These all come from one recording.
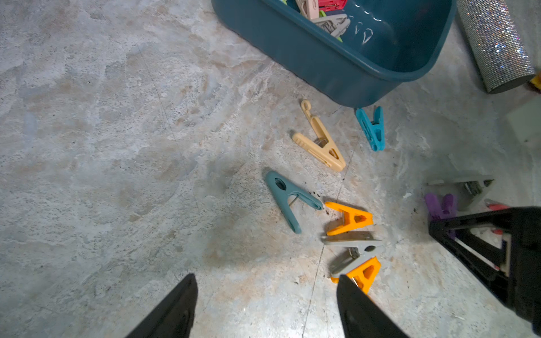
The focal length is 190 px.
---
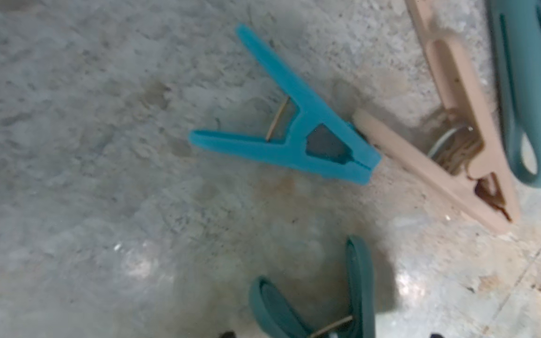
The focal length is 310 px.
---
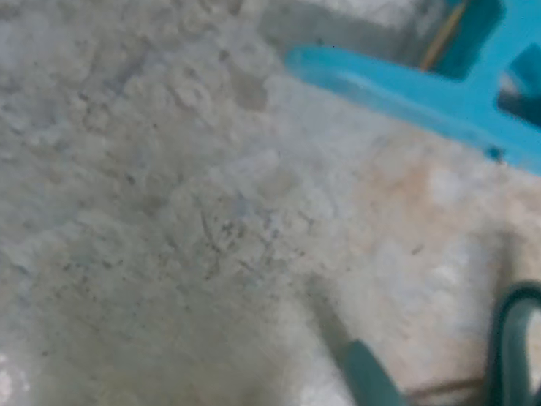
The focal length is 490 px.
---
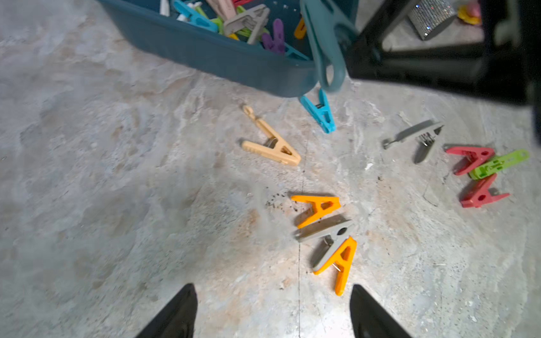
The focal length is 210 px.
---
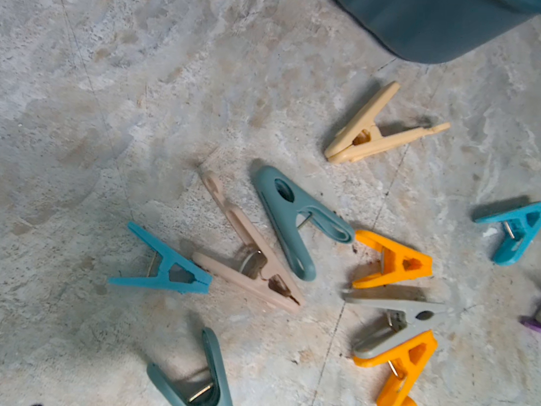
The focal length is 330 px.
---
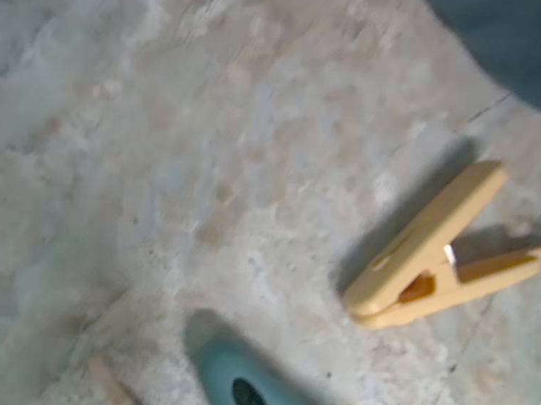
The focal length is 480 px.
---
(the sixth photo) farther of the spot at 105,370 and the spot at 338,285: The spot at 338,285.
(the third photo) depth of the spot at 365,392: 7.3 cm.
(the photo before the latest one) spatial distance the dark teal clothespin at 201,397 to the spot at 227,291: 4.9 cm.
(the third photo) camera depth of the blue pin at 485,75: 7.4 cm.
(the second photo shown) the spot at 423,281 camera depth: 10.0 cm.
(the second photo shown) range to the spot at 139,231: 9.4 cm.
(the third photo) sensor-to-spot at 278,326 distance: 8.2 cm.
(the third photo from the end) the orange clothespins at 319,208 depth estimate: 20.2 cm.
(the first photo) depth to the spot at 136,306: 14.6 cm.
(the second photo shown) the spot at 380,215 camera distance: 9.4 cm.
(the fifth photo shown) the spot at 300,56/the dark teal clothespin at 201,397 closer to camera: The dark teal clothespin at 201,397.
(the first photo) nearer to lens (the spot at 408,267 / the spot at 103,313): The spot at 103,313.
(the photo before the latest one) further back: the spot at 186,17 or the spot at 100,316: The spot at 186,17.
